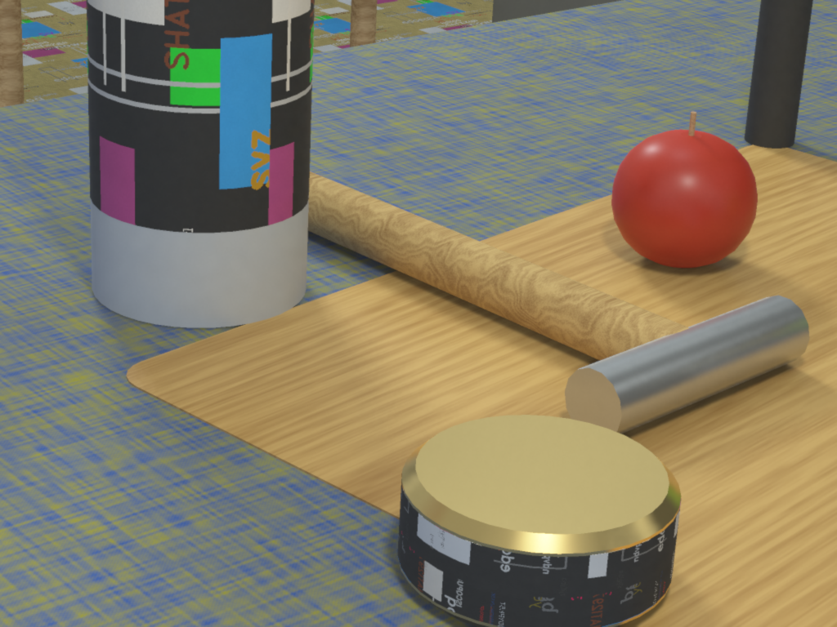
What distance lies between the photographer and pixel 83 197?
889 millimetres

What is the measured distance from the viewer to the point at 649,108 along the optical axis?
1.062m

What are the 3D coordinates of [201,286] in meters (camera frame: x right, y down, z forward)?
(-0.084, -0.010, 0.750)

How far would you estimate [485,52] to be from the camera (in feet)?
3.783

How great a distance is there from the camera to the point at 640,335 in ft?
2.355

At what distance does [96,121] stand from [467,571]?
0.278 metres

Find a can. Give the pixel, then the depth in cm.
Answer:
[538,523], 55.4 cm

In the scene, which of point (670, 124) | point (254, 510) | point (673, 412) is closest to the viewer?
point (254, 510)

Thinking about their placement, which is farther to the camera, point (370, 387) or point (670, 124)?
point (670, 124)

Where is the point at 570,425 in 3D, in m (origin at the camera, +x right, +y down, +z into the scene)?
(0.048, 0.036, 0.614)

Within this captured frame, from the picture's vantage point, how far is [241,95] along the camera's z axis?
2.374 feet

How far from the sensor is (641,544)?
55.7 centimetres

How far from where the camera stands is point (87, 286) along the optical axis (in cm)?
79.2

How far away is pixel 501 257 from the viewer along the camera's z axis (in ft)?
2.534

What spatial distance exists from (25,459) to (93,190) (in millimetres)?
148

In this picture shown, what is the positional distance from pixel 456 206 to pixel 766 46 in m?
0.202

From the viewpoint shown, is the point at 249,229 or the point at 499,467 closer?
the point at 499,467

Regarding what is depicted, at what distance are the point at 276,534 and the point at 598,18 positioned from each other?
701mm
